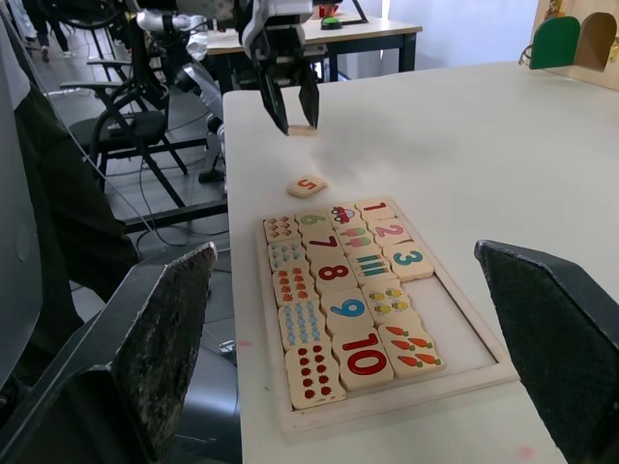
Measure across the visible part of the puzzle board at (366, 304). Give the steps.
Physical size ≈ 12.9 cm
Opposite edges: (266, 328), (455, 284)
Apparent size = √((455 − 266)² + (328 − 284)²) = 194 px
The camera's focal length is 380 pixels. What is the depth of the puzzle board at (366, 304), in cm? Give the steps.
Distance from the camera = focal length × physical size ÷ apparent size = 380 × 12.9 ÷ 194 = 25.3 cm
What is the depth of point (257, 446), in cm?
18.1
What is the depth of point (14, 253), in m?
0.211
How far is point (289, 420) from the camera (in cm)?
18.9
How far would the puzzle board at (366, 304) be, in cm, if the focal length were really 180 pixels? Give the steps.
Distance from the camera = focal length × physical size ÷ apparent size = 180 × 12.9 ÷ 194 = 12.0 cm
